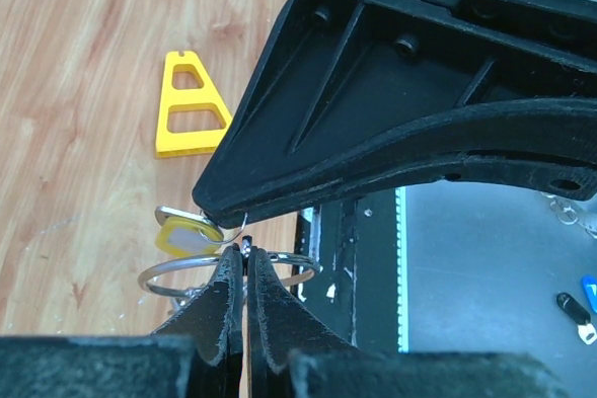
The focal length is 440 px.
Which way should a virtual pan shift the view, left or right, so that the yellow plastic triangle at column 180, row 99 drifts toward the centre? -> Left.
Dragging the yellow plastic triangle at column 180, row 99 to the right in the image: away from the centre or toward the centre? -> Toward the centre.
